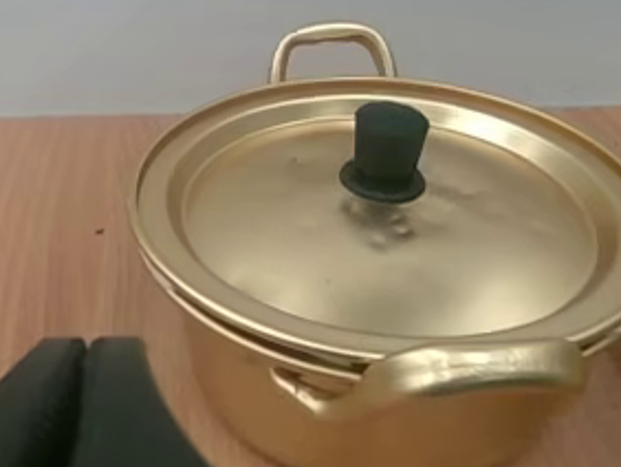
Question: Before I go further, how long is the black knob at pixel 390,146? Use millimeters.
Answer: 32

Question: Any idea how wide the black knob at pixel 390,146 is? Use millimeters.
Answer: 21

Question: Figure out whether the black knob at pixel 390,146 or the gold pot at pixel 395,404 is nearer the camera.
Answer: gold pot

